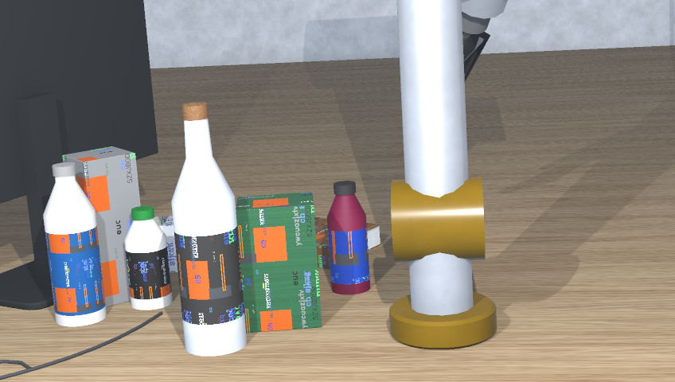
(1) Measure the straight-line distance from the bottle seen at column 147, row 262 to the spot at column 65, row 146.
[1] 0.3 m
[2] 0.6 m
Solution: 1
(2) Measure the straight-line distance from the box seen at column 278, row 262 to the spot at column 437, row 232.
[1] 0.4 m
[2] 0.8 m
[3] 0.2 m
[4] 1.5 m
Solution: 3
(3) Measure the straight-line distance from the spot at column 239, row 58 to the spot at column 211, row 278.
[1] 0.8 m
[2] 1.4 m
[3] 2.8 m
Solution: 3
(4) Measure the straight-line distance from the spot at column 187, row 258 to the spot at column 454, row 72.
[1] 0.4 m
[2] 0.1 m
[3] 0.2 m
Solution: 1
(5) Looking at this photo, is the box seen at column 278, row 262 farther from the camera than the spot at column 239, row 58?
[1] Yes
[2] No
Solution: 2
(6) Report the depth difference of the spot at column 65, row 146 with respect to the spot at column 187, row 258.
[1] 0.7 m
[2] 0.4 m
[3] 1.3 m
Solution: 2
